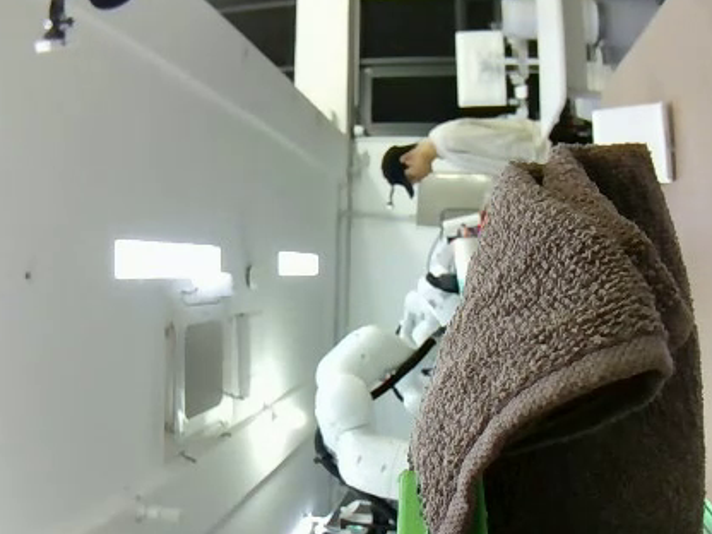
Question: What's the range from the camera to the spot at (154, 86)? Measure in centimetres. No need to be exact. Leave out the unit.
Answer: 296

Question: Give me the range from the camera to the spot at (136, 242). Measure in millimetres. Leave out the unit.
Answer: 2798

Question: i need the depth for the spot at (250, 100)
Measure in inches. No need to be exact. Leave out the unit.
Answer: 163

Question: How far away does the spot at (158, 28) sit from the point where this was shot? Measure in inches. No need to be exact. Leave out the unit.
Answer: 117

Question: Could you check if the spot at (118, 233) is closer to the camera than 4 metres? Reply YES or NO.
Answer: YES

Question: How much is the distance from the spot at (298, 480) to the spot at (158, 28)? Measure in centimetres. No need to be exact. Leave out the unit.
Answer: 368

